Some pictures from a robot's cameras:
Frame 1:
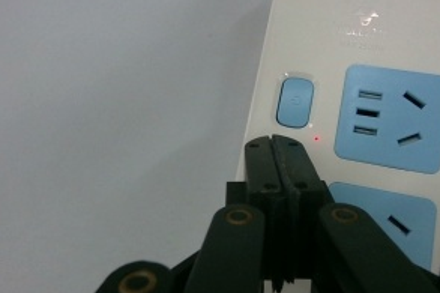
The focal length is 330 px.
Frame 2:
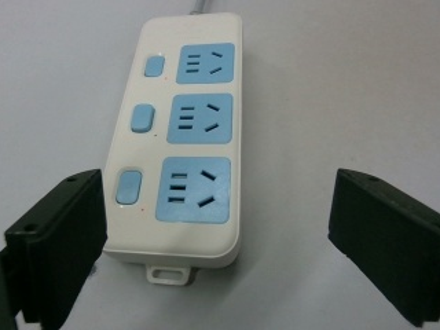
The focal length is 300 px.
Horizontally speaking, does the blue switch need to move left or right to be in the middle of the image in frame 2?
right

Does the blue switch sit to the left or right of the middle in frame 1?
right

